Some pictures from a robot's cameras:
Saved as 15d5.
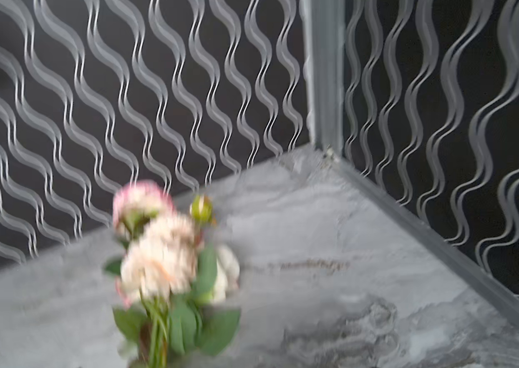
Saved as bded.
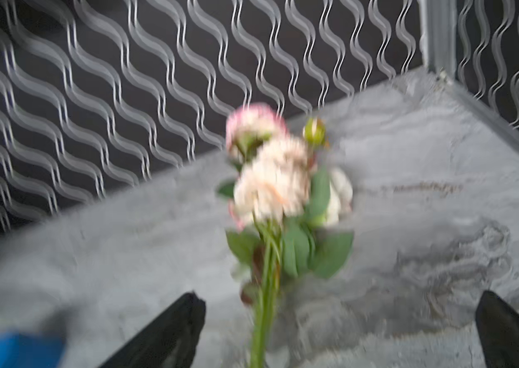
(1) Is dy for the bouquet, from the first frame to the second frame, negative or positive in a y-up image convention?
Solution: Positive
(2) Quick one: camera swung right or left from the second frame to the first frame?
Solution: Right
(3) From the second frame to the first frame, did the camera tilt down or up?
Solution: Up
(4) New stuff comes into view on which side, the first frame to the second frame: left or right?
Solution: Left
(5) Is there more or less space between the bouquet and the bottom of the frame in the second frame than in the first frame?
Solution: More
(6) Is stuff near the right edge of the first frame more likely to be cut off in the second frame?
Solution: Yes
